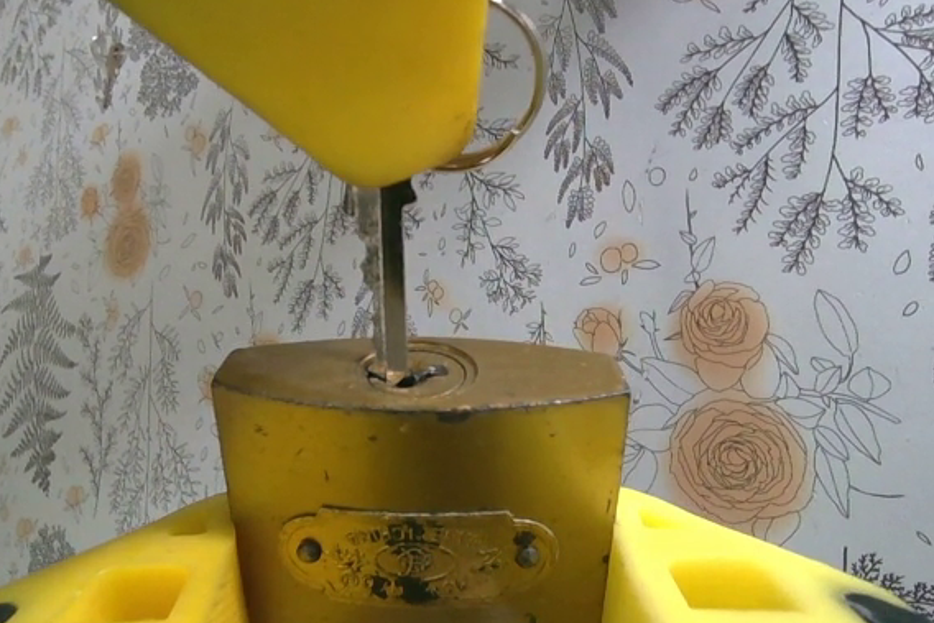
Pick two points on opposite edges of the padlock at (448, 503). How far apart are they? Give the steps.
Actual span ≈ 4.7 cm
Opposite edges: (229, 503), (617, 503)
Span in the image = 617 - 229 = 388 px
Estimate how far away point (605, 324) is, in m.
0.222
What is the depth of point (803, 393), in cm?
18.8
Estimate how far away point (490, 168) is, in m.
0.256
